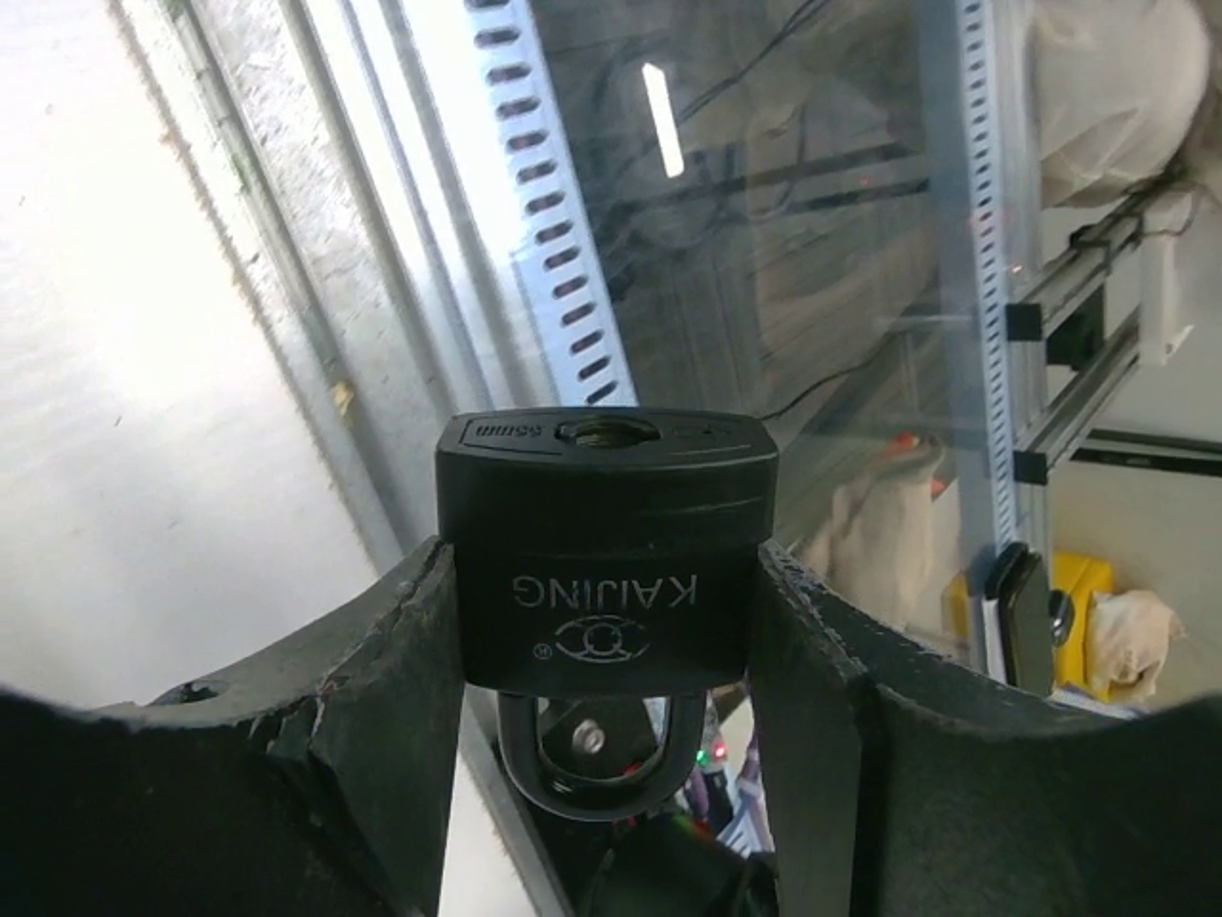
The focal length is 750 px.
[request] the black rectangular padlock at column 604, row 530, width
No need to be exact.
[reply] About 2 inches
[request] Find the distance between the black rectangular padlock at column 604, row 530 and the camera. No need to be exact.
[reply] About 5 inches
